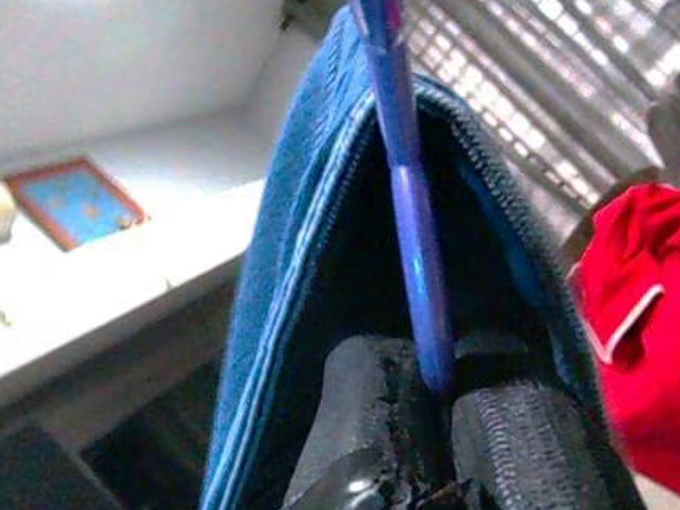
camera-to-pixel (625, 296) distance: 72.6 cm
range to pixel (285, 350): 10.1 cm
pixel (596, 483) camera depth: 5.7 cm
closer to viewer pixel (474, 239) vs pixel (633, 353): Pixel (474, 239)
